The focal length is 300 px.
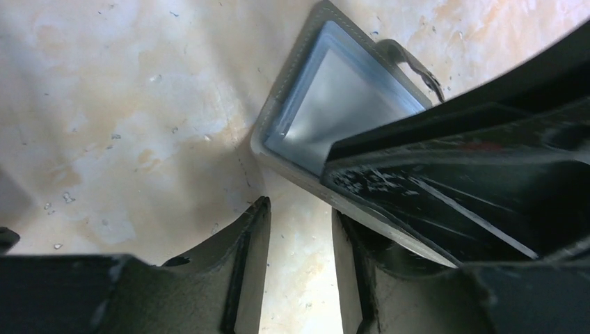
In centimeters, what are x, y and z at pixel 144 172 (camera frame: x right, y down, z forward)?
(-6.5, 0.2, 12.5)

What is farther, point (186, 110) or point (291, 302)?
point (291, 302)

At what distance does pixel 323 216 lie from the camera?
0.175m

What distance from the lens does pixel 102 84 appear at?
0.114 metres

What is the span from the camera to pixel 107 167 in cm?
11.8

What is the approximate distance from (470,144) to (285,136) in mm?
86

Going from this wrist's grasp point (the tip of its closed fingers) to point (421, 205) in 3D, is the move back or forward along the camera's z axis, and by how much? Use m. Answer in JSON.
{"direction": "back", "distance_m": 0.033}

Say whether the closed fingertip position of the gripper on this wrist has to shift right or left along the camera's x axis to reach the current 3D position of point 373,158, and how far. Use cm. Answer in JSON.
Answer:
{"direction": "right", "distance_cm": 2.7}

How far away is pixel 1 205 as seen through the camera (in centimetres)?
10.4

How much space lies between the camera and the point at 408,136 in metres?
0.112

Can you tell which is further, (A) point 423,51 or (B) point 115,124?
(A) point 423,51

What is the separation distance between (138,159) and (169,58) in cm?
4.4

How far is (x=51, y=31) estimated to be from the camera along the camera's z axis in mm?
105

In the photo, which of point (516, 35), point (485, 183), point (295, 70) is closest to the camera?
point (485, 183)

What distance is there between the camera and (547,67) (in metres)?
0.094

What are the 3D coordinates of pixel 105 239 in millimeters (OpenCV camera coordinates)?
(-79, 29, 121)

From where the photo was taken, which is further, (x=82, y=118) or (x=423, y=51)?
(x=423, y=51)

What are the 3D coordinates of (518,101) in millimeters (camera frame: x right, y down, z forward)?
(72, -21, 97)

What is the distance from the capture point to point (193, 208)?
0.137 meters

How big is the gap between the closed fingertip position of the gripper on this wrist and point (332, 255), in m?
0.051

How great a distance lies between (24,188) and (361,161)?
0.403 feet

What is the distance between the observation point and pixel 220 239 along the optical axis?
0.301 ft

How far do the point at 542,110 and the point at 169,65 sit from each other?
13.8cm

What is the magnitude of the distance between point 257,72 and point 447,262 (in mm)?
118

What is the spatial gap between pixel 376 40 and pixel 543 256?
13.7 cm

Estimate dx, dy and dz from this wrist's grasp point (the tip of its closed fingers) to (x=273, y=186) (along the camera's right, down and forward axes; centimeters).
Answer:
(-1.4, -0.9, 0.7)

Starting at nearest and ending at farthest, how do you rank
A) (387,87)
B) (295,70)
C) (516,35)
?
(295,70) < (387,87) < (516,35)
